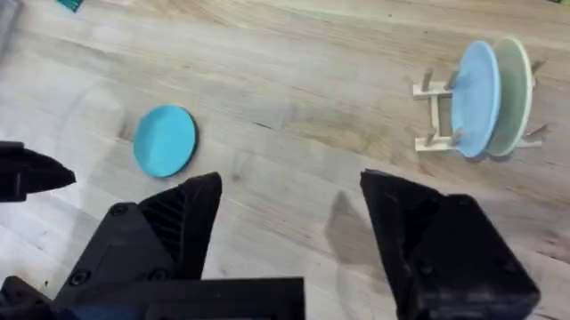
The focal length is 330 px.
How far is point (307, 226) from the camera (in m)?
0.422
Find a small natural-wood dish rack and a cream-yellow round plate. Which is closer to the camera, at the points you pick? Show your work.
Small natural-wood dish rack: pixel (435, 116), depth ≈ 39.0 cm
Cream-yellow round plate: pixel (513, 93), depth ≈ 29.1 cm
Depths: 29.1 < 39.0
Answer: cream-yellow round plate
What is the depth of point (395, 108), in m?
0.414
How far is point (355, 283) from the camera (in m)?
0.392
